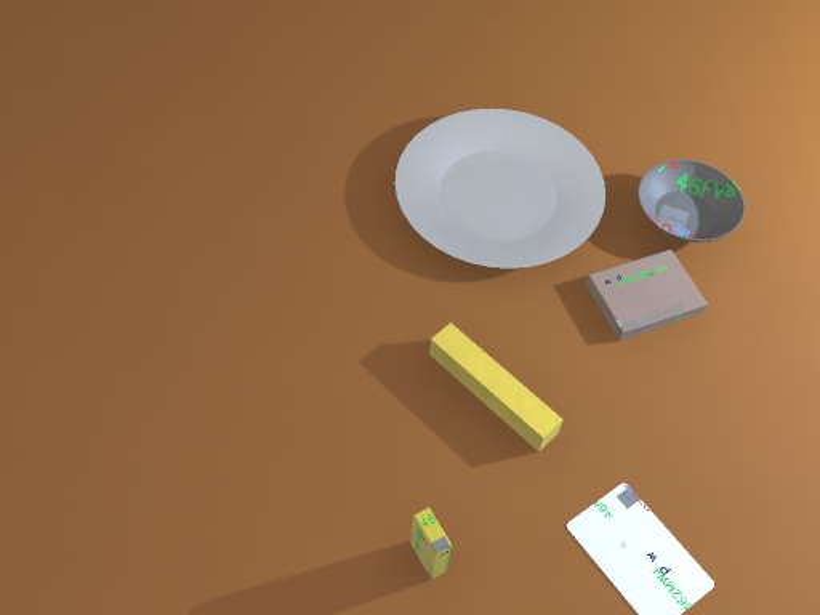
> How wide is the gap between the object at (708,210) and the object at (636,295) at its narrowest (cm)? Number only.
1
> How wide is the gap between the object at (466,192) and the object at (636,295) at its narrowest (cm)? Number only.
2
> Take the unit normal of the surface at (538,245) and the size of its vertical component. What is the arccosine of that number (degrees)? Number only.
20
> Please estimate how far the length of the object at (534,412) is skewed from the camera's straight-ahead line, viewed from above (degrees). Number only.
47
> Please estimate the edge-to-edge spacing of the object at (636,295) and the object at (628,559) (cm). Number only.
11
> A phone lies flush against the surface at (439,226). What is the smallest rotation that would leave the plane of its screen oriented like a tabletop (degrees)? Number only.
20
